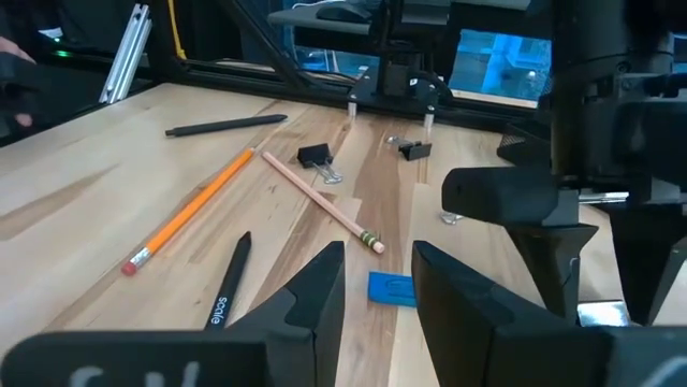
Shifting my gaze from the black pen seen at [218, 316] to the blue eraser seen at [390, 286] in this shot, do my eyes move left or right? right
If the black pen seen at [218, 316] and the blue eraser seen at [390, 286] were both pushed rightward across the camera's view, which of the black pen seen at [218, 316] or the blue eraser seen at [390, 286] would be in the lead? the blue eraser
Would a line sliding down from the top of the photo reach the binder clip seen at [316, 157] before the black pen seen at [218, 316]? yes
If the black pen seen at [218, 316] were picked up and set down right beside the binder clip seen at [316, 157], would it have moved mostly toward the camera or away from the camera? away from the camera
